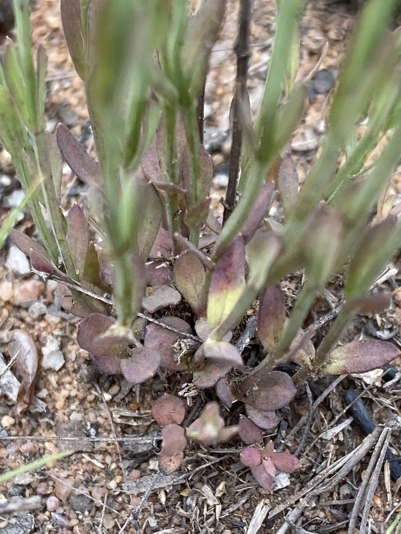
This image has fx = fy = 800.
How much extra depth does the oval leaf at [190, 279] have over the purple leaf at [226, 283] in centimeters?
2 centimetres

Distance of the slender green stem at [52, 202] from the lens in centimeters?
14 centimetres

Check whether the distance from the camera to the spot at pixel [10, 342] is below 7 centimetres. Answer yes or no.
no

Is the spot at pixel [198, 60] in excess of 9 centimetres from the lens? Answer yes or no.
yes

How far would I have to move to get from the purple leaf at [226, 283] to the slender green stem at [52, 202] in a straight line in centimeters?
4 centimetres

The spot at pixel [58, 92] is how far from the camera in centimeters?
20 centimetres

